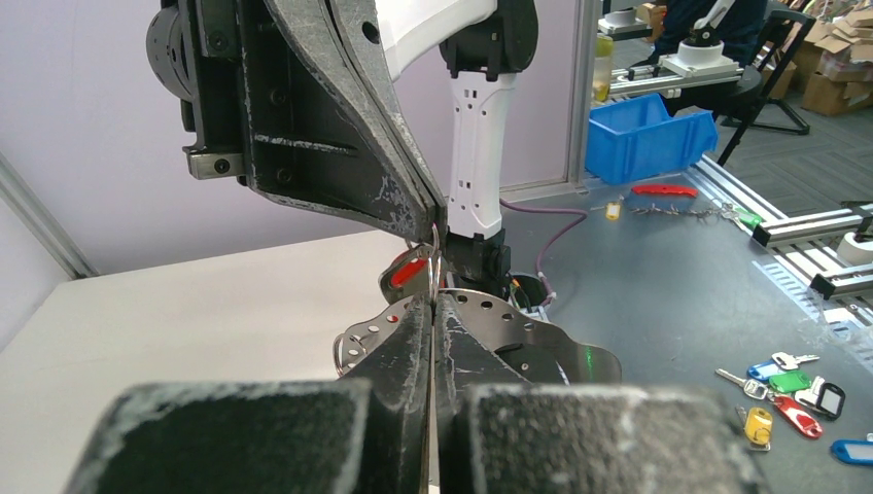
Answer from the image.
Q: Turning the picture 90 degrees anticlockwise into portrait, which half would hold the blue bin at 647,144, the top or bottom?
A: top
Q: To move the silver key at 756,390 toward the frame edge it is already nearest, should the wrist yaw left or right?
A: left
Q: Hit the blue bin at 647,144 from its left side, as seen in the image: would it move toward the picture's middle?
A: no
